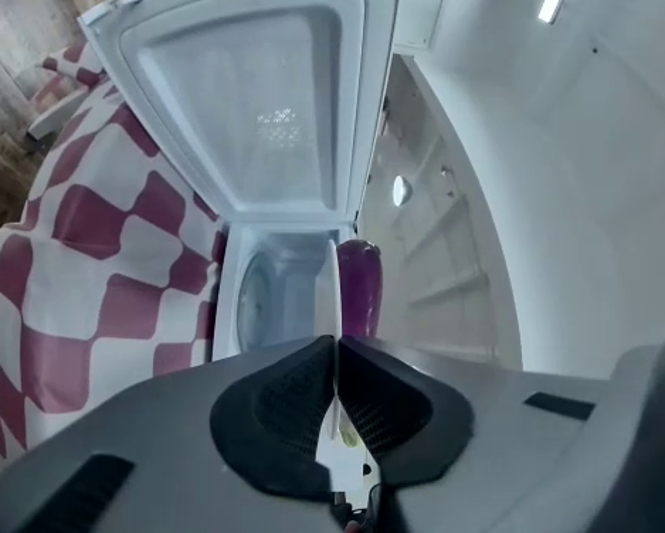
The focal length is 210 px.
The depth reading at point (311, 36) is 3.8 inches.
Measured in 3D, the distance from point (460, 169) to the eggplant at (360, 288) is 82.2 inches.
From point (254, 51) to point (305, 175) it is 6.0 inches.
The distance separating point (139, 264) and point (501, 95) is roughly 155.5 inches.
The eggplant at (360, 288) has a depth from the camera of 5.8 inches.
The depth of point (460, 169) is 64.9 inches.
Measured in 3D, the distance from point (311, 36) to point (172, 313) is 13.3 inches.
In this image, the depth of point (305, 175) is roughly 9.9 inches.
